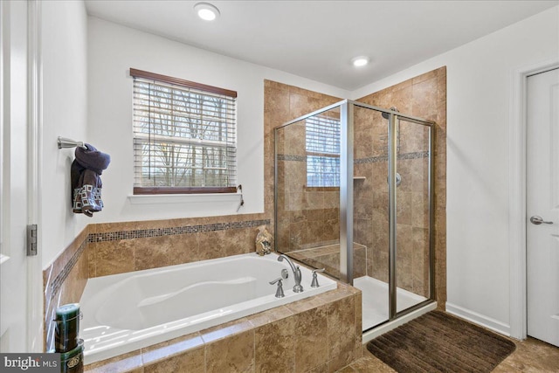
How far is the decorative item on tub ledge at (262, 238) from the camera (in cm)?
256.2
